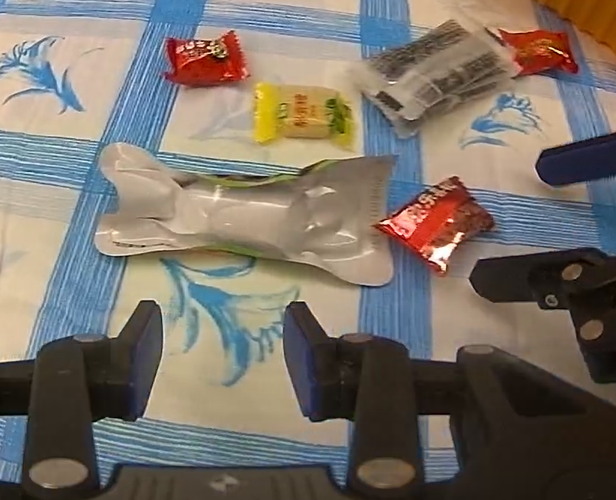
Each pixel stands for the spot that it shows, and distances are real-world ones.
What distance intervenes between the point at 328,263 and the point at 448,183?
6.2 cm

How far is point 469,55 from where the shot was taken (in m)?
0.26

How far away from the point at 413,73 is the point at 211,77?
9.3 centimetres

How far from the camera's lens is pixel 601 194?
253 millimetres

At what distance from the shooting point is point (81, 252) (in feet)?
0.68

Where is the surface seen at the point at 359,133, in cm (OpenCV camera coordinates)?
(2.4, -5.2, 25.1)

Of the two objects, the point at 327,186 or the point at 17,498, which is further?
the point at 327,186

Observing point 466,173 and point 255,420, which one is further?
point 466,173

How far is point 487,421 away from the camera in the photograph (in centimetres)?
7.6

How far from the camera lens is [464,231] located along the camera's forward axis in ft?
0.71

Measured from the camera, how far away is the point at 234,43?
25.4cm

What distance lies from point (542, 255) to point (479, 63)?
11.5cm

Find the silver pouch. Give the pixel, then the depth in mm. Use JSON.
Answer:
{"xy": [246, 221], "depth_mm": 201}

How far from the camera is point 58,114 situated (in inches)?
9.28

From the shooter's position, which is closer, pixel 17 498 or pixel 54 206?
pixel 17 498

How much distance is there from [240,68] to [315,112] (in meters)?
0.04

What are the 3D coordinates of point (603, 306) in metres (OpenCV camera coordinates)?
(0.090, 0.019, 0.153)

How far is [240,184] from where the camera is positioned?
20.1 centimetres
